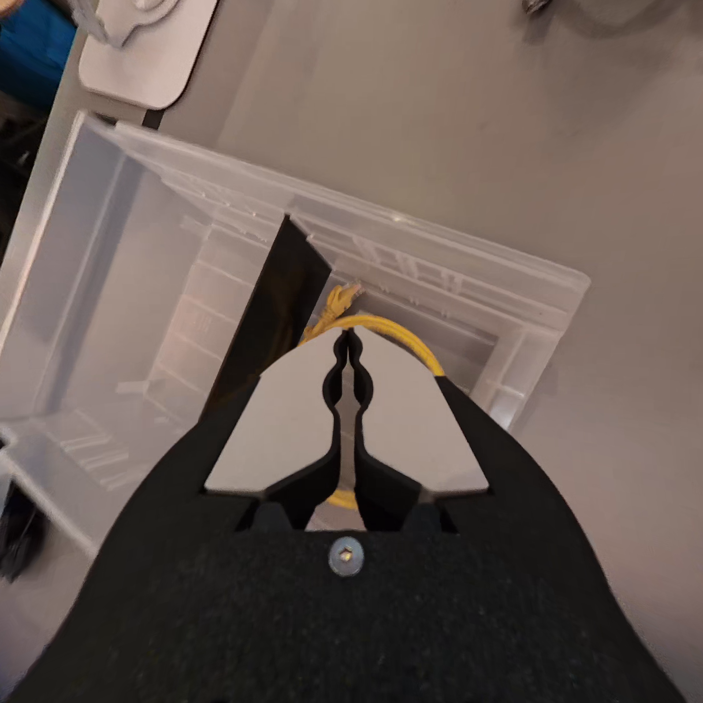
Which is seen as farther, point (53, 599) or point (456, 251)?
point (53, 599)

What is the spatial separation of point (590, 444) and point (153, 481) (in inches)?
8.63

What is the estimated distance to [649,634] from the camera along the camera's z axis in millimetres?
164

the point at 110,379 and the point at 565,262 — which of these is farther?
the point at 110,379

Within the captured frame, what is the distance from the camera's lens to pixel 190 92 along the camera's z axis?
285mm

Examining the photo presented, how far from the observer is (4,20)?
1.100 meters

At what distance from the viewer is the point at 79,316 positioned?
212 millimetres

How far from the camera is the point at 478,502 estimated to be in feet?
0.199

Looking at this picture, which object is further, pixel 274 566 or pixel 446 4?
pixel 446 4

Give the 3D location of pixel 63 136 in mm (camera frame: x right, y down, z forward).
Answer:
(-332, -249, 340)

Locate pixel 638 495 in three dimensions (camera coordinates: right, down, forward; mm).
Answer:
(164, 82, 169)

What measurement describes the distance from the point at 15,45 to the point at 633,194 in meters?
2.068

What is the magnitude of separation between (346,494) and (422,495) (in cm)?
16.7

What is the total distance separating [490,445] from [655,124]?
23.5cm

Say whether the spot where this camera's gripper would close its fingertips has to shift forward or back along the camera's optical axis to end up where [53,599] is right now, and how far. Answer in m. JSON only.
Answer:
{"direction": "forward", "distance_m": 0.166}

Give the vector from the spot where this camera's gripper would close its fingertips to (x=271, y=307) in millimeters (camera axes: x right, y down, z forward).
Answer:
(-47, -17, 37)

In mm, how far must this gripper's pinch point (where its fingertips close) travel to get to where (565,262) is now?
149

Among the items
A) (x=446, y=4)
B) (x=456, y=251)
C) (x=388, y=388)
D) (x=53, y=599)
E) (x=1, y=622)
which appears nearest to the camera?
(x=388, y=388)

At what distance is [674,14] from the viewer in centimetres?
17.2

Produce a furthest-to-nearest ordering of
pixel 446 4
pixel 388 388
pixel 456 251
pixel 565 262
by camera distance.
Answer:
pixel 446 4 > pixel 565 262 > pixel 456 251 > pixel 388 388

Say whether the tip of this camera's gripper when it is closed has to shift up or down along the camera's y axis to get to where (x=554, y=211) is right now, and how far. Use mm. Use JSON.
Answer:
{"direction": "up", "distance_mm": 79}

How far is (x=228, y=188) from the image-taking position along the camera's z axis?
0.168m

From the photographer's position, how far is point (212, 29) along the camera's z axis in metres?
0.279

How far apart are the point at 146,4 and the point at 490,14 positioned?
32.9 centimetres

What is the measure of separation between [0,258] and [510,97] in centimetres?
236.6

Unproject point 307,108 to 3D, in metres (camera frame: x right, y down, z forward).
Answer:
(-0.037, -0.202, 0.245)

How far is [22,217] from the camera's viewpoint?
356 millimetres
